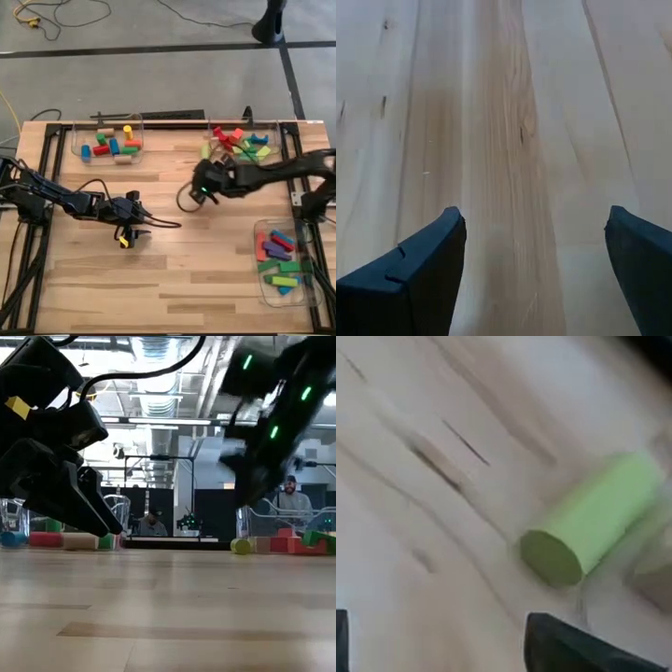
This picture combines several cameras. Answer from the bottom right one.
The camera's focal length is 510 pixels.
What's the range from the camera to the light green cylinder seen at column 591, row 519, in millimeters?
217 millimeters.

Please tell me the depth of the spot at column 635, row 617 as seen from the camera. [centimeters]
23.7 centimeters.

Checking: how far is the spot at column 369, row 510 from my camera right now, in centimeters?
20.4 centimeters.

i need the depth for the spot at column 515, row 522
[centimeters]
23.1 centimeters.

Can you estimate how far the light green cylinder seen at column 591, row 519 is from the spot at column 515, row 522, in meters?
0.033 meters.

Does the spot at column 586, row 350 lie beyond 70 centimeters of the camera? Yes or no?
No.

